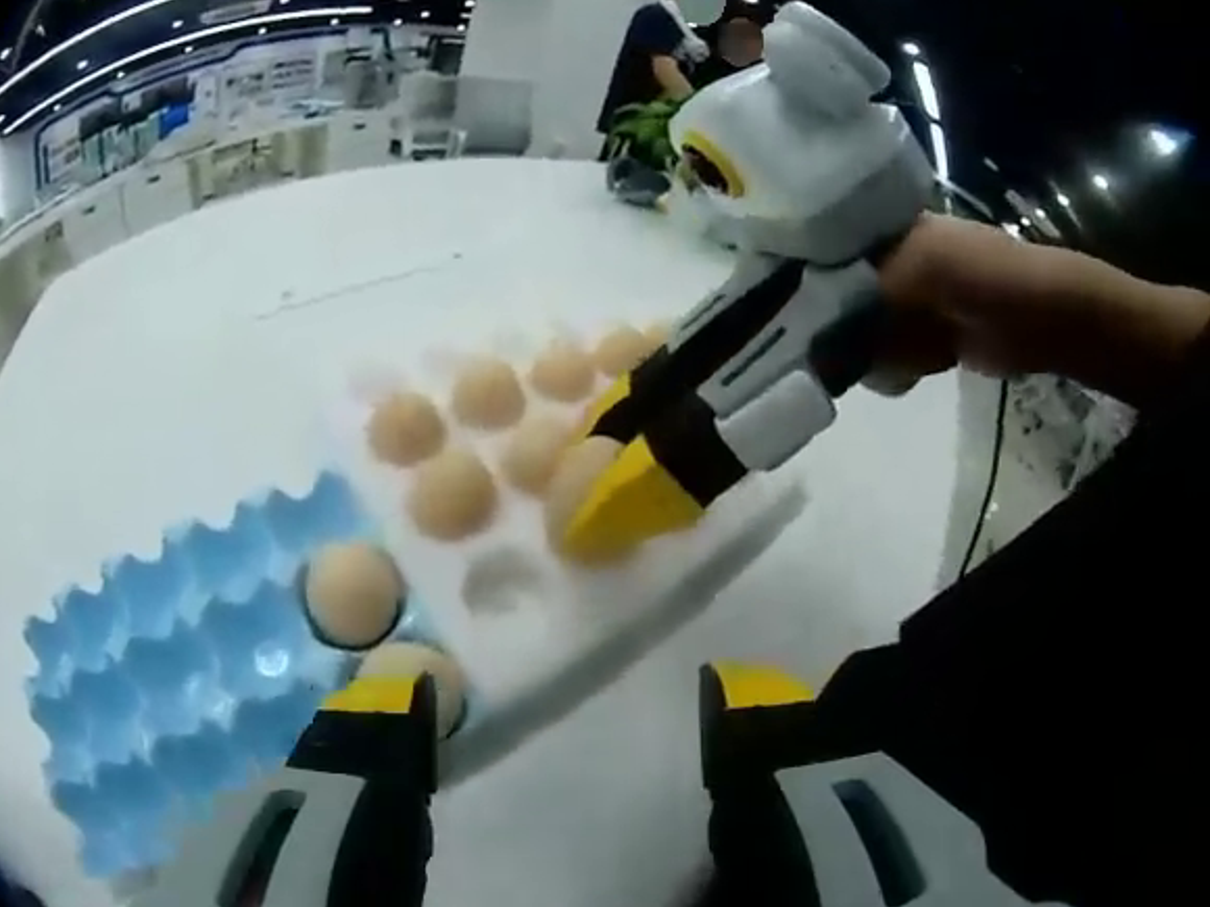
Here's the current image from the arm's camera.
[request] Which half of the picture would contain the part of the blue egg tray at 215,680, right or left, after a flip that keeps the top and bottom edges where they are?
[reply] right
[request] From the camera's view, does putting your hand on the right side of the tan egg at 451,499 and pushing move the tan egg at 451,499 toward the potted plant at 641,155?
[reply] no
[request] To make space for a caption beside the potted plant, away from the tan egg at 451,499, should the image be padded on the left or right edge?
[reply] right
